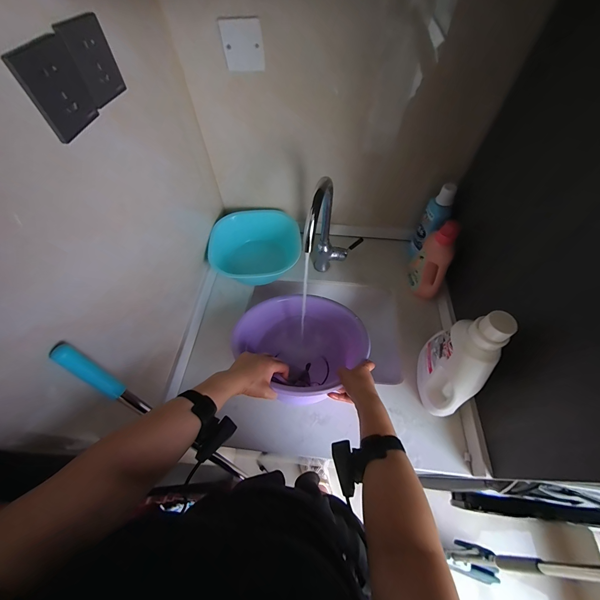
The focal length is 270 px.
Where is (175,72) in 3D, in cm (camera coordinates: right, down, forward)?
(-26.0, -47.4, 57.3)

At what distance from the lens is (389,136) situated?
768 millimetres

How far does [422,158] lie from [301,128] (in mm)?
357

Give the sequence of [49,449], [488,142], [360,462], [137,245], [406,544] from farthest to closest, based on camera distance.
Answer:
[488,142] > [137,245] > [360,462] > [49,449] > [406,544]

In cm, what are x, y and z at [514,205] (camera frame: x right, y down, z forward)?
(43.3, -19.0, 55.3)

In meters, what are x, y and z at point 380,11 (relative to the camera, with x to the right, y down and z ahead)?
(0.162, -0.582, 0.554)

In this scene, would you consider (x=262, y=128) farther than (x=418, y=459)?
Yes

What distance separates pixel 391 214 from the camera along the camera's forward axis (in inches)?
35.16

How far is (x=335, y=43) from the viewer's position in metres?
0.590

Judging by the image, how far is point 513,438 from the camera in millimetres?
505

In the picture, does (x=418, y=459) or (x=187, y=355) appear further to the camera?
(x=187, y=355)

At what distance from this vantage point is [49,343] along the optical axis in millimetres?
357

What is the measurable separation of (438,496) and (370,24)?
175.7 centimetres

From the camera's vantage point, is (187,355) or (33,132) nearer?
(33,132)

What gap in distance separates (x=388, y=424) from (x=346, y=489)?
113mm

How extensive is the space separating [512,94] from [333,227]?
51.8cm

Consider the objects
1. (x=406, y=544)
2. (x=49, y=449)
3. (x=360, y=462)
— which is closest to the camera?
(x=406, y=544)

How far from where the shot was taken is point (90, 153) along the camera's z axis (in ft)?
1.284

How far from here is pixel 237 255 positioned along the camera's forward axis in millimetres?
891

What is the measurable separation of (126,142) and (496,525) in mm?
2013

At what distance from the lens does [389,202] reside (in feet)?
2.885

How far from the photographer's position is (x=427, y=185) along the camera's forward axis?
807 mm

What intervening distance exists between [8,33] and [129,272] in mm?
307
